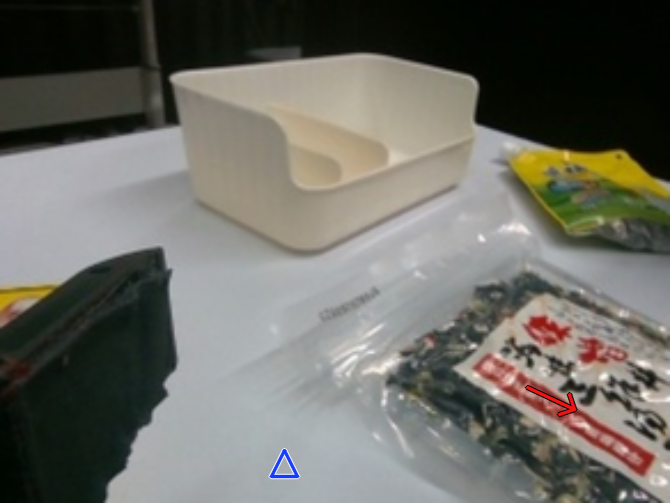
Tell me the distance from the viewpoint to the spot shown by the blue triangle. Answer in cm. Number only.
20.9
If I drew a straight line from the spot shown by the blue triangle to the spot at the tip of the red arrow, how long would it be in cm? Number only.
12.1
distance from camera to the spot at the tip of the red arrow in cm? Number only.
21.1
